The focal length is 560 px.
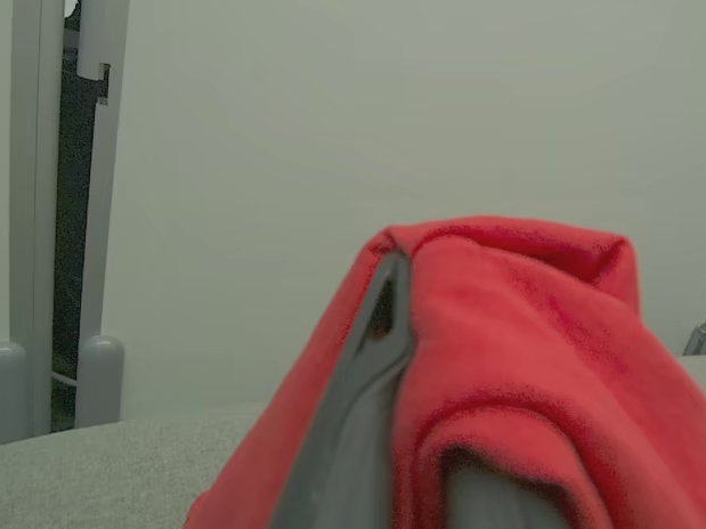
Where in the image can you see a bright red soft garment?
(542,348)

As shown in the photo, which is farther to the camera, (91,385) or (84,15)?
(91,385)

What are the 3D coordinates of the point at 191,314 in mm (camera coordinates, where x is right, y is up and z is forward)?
(-167, -51, 607)

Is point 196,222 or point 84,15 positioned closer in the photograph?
point 84,15

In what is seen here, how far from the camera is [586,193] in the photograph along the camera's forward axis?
30.37 inches

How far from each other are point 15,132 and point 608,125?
0.676m

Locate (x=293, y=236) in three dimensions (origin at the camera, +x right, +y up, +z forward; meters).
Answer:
(-0.063, 0.030, 0.612)

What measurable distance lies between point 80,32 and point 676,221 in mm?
890

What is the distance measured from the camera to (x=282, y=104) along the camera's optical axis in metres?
0.542

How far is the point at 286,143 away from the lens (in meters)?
0.562

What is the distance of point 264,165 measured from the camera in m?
0.563

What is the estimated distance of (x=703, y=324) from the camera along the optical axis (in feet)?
3.549

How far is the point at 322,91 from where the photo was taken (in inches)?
21.70

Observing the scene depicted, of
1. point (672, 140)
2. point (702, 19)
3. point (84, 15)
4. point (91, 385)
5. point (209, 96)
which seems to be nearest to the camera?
point (84, 15)

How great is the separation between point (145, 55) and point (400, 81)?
24.3 cm

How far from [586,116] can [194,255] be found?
51.9 cm

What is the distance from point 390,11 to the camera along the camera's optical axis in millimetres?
541

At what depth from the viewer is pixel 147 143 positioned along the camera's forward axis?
1.680 ft
